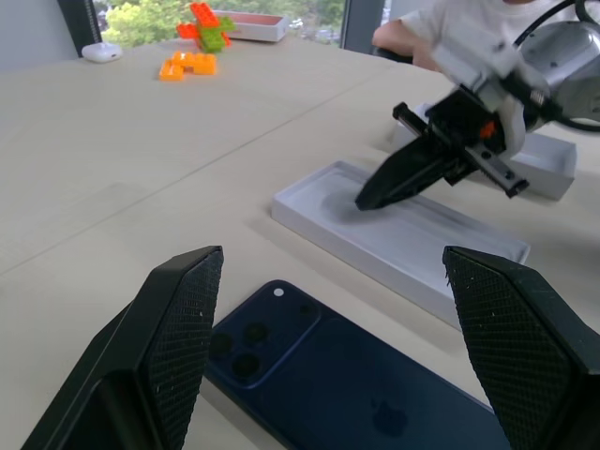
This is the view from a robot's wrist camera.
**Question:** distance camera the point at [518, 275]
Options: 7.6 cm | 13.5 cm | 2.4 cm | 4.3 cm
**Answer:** 7.6 cm

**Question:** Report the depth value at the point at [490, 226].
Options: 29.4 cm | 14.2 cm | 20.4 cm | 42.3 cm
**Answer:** 29.4 cm

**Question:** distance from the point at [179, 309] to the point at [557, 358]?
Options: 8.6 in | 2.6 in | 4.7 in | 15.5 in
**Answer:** 2.6 in

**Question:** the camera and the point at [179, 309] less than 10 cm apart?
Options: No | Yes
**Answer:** Yes

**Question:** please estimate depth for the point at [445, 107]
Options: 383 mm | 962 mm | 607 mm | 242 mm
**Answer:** 242 mm

